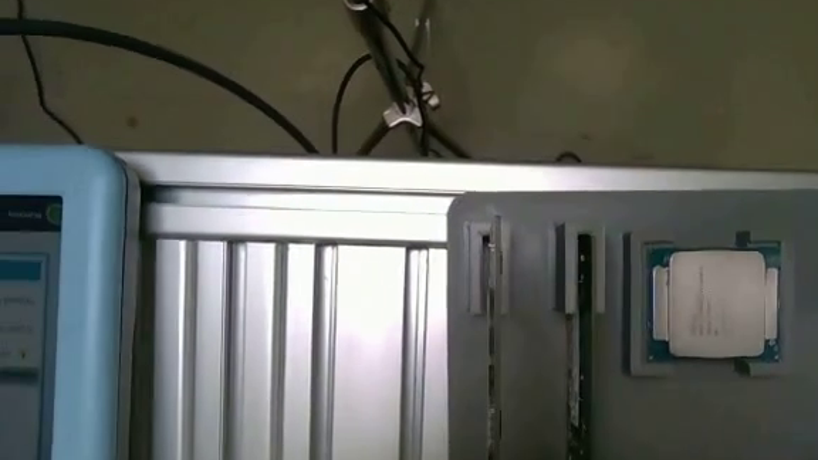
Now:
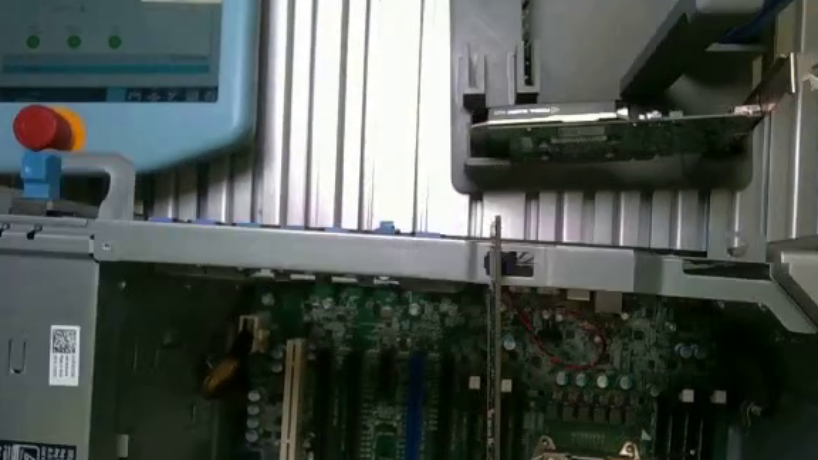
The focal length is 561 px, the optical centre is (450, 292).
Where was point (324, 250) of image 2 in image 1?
out of view
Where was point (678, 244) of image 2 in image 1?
out of view
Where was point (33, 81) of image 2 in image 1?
out of view
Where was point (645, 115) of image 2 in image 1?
out of view
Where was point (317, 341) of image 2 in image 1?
out of view
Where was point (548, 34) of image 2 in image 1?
[612, 459]
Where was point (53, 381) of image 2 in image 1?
out of view
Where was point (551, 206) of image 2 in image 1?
out of view
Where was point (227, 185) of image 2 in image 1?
out of view
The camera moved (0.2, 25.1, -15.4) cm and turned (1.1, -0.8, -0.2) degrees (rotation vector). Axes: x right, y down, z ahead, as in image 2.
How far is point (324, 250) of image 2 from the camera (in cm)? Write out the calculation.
In image 1: out of view, so can't triangulate
Estimated depth ≈ 22.8 cm
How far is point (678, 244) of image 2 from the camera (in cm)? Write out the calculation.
In image 1: out of view, so can't triangulate
Estimated depth ≈ 39.0 cm
